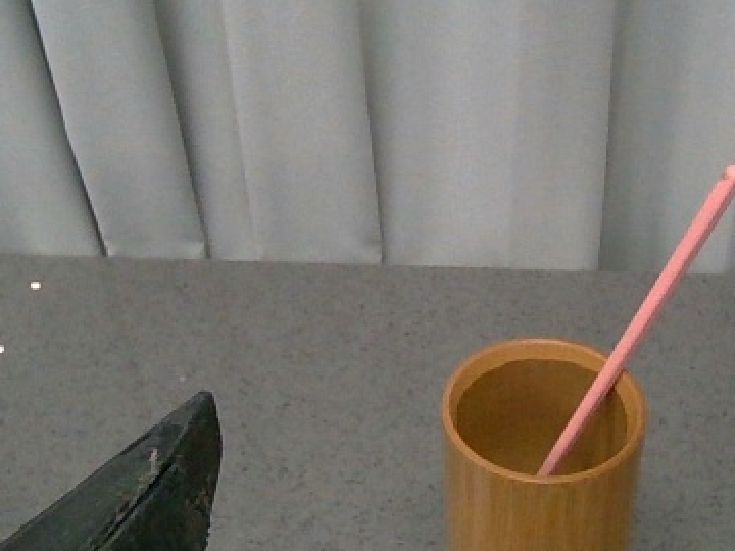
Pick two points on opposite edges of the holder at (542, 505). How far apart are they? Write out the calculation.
Real size ~ 7.1 cm
Edge pixels: (448, 510), (631, 510)
Size in the image = 631 - 448 = 183 px
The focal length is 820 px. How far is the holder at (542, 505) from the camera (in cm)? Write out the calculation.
Depth = focal length * real size / size in the image = 820 * 7.1 / 183 = 31.8 cm
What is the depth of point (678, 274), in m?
0.318
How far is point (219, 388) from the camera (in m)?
0.511
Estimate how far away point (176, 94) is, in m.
0.590
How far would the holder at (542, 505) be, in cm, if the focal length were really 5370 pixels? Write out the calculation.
Depth = focal length * real size / size in the image = 5370 * 7.1 / 183 = 208.3 cm
